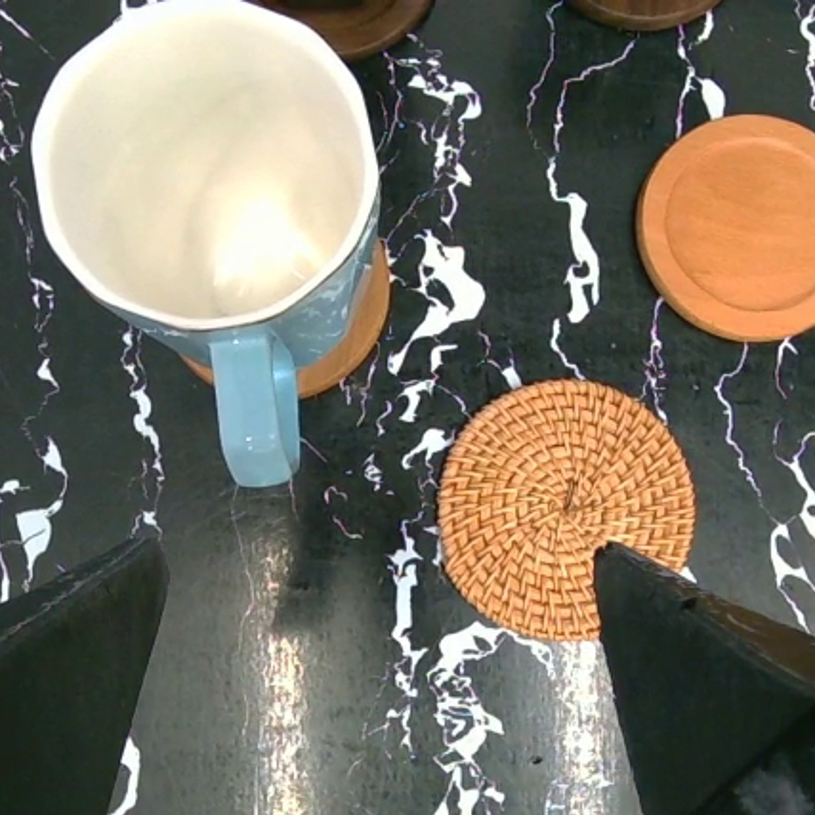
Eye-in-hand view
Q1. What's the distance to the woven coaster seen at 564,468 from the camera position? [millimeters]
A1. 282 millimeters or so.

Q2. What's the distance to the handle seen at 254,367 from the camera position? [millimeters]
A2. 183 millimeters or so.

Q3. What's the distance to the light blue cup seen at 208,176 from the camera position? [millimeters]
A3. 222 millimeters or so.

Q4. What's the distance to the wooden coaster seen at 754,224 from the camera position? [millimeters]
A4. 289 millimeters or so.

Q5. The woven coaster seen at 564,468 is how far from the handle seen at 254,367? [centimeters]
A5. approx 14.3 centimeters

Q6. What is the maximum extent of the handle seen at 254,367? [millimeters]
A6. It comes to about 41 millimeters.

